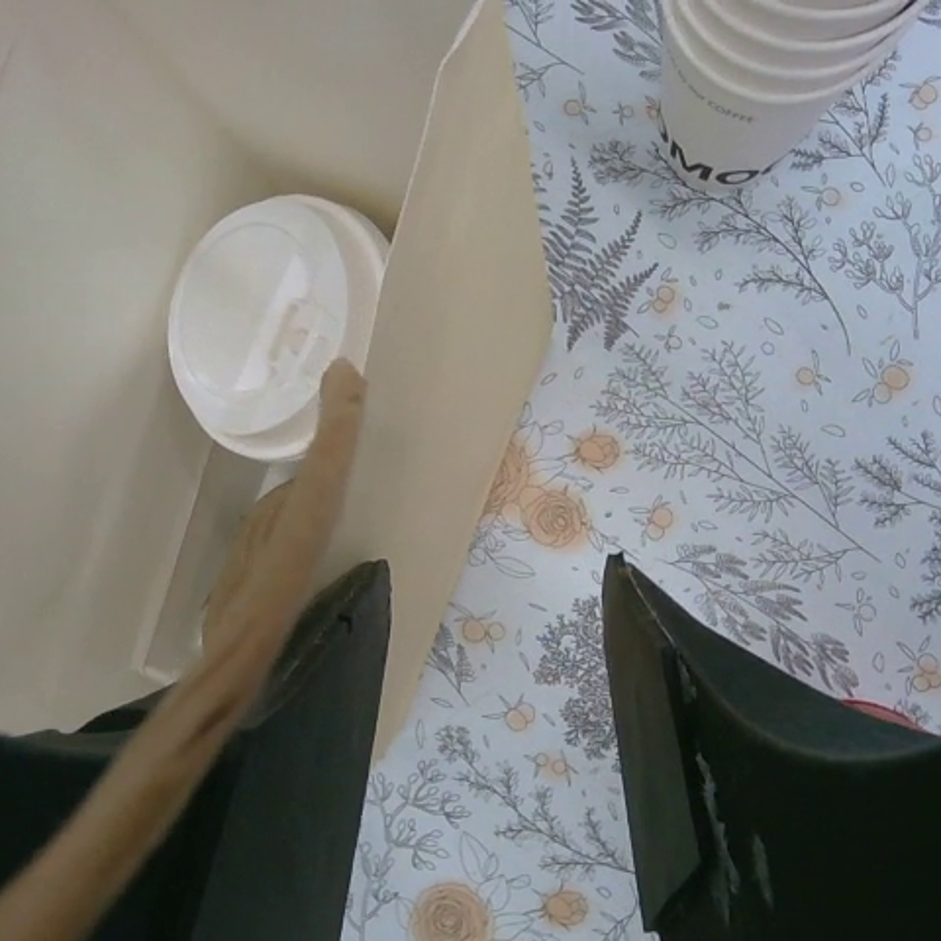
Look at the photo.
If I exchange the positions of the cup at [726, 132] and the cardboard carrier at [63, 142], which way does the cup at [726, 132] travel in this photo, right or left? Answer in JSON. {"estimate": "left"}
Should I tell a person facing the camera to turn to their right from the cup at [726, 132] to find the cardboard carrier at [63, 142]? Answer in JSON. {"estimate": "yes"}
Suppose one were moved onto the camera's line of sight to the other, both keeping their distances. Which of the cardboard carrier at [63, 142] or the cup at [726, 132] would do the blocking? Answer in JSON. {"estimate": "the cardboard carrier"}
